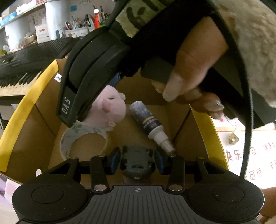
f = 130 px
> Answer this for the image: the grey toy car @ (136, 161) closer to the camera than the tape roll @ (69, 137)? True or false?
True
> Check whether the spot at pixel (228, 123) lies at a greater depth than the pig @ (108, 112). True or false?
True
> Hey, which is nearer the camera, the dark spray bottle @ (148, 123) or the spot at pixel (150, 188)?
The spot at pixel (150, 188)
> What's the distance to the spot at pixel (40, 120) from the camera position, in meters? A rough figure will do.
Around 0.16 m
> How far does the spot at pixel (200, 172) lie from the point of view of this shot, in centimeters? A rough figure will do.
Around 7 cm
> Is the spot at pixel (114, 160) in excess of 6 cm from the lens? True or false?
True
